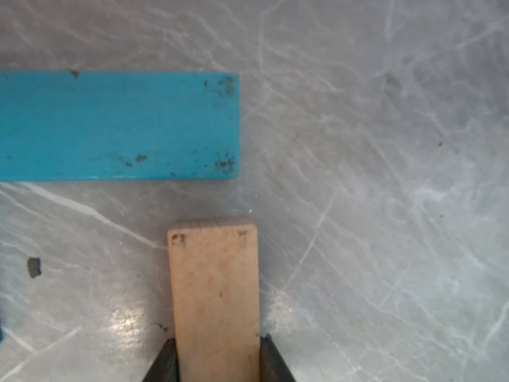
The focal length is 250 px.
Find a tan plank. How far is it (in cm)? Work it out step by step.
Position in the image: (213, 248)
Endpoints: (175, 330), (259, 326)
Apparent size = √((259 - 175)² + (330 - 326)²) = 84 px
True size ≈ 2.9 cm
Depth = focal length × true size / apparent size = 250 × 2.9 / 84 = 8.6 cm
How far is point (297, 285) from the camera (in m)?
0.100
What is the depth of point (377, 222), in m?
0.098
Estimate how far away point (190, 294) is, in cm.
8.2
